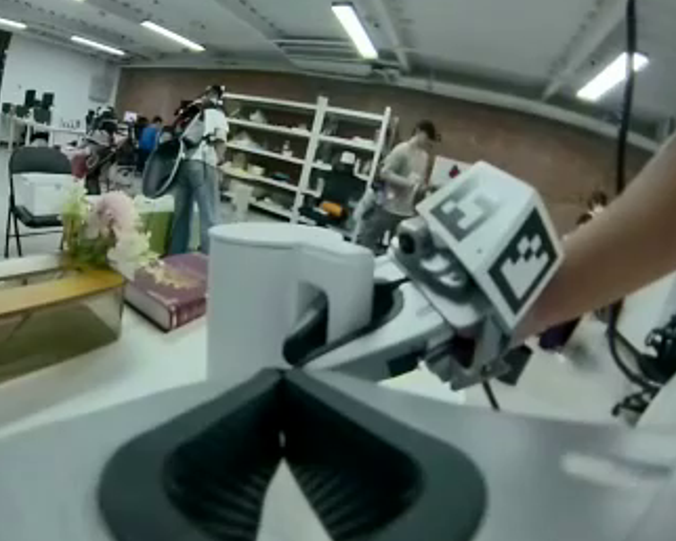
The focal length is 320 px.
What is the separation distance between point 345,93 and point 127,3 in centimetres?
368.7

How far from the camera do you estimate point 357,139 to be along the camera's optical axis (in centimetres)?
429.4

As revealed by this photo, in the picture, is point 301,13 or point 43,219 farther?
point 301,13

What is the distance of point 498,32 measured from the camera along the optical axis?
108.67 inches

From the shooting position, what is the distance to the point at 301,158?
465.5cm

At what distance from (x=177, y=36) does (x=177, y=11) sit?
1.279 feet

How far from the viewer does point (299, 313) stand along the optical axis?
232 mm

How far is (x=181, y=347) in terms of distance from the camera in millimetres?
445

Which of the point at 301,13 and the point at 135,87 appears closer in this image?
the point at 301,13

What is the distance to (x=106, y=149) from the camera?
2.734m

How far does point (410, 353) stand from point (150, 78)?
23.785 feet

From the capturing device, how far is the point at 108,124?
8.929 ft

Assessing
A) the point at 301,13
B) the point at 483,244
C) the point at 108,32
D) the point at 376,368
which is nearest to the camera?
the point at 483,244

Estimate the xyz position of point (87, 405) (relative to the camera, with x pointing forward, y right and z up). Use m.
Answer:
(0.285, -0.274, -0.169)

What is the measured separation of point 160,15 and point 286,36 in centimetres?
207.2

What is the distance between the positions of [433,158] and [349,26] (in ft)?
7.416

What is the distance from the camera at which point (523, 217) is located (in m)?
0.178

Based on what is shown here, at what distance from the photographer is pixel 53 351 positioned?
0.979 ft

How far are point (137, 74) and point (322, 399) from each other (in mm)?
7656

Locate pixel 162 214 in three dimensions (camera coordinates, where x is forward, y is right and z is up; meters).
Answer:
(2.165, -1.341, 0.405)

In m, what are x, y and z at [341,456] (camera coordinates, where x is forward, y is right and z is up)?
(0.089, 0.002, -0.054)

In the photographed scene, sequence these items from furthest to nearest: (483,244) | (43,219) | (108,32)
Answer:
1. (108,32)
2. (43,219)
3. (483,244)

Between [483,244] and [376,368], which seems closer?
[483,244]
